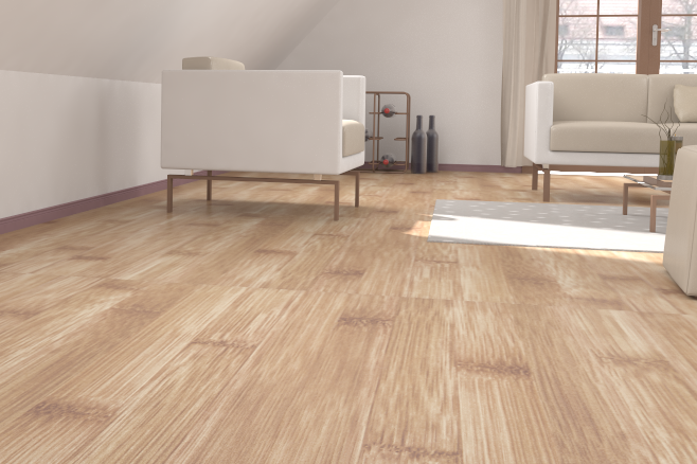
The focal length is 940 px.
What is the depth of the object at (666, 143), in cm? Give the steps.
Opposite edges: (660, 116), (671, 179)
True size ≈ 27.6 cm
Size in pixels = √((671 − 660)² + (179 − 116)²) = 64 px
Distance = focal length × true size ÷ size in pixels = 940 × 27.6 ÷ 64 = 405.4 cm
